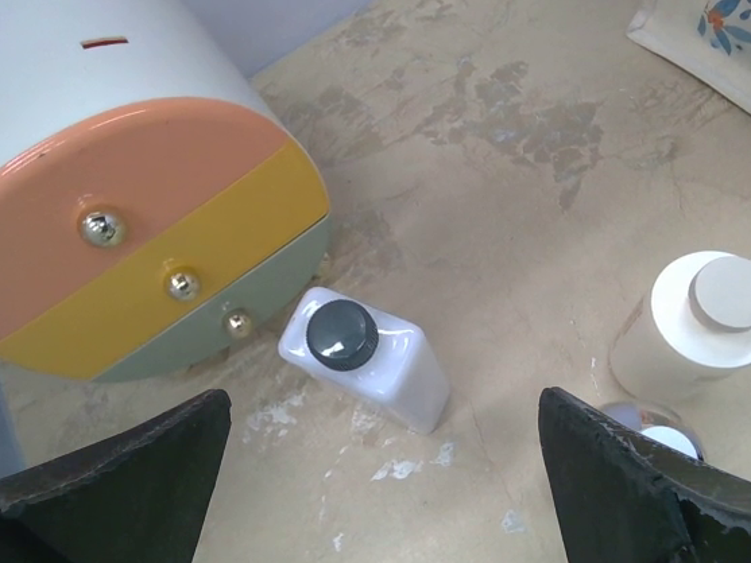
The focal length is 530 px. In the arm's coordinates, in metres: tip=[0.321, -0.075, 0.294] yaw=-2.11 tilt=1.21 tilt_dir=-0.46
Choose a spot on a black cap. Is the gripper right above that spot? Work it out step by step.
Black cap: at (343, 329)
Going straight down, the gripper lands at: (463, 477)
Offset right in the image: about -0.044 m
Offset up in the image: about 0.058 m
Image right, in the arm's axes = (cos(yaw), sin(yaw)) = (cos(-2.11), sin(-2.11)) = (-0.513, -0.858)
Image up, in the arm's axes = (-sin(yaw), cos(yaw)) = (0.858, -0.513)
Move = offset right * image right + offset up * image up = -0.044 * (-0.513, -0.858) + 0.058 * (0.858, -0.513) = (0.072, 0.008) m
Goal = tip + move = (0.321, -0.075) + (0.072, 0.008) = (0.393, -0.067) m
Distance to move = sqrt(0.072^2 + 0.008^2) = 0.072 m
Lined up (within 0.02 m)? 0.072 >= 0.02, so no
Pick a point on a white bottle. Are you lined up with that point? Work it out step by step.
White bottle: at (372, 353)
Going straight down, the gripper lands at: (463, 477)
Offset right in the image: about -0.031 m
Offset up in the image: about 0.049 m
Image right, in the arm's axes = (cos(yaw), sin(yaw)) = (cos(-2.11), sin(-2.11)) = (-0.513, -0.858)
Image up, in the arm's axes = (-sin(yaw), cos(yaw)) = (0.858, -0.513)
Move = offset right * image right + offset up * image up = -0.031 * (-0.513, -0.858) + 0.049 * (0.858, -0.513) = (0.058, 0.001) m
Goal = tip + move = (0.321, -0.075) + (0.058, 0.001) = (0.379, -0.074) m
Distance to move = sqrt(0.058^2 + 0.001^2) = 0.058 m
Lined up (within 0.02 m)? 0.058 >= 0.02, so no
